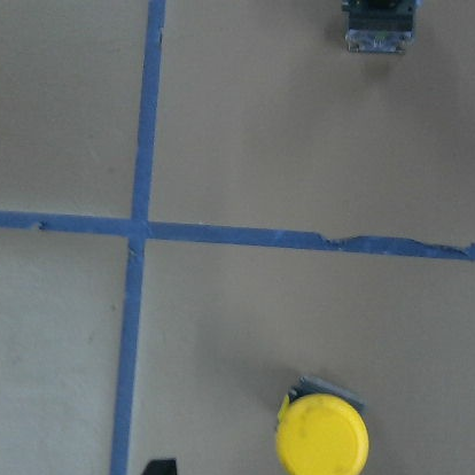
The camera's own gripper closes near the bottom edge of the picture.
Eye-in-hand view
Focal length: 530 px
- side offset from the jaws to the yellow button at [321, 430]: Left 0.2 cm
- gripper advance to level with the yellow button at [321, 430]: 5.9 cm
